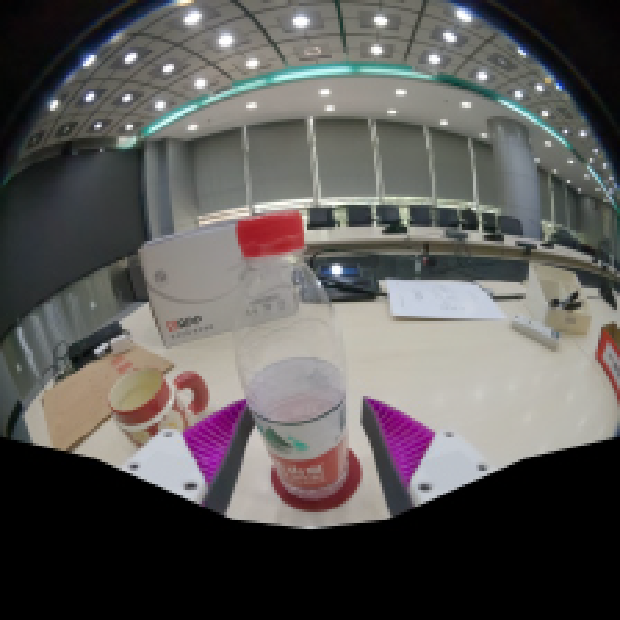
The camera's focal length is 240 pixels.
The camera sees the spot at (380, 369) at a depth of 34.6 centimeters.
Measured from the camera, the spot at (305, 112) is 352.3 centimeters away.
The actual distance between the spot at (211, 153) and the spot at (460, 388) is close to 579.6 centimeters.
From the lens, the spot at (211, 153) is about 418.1 centimeters away.
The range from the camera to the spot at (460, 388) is 27.7 centimeters.
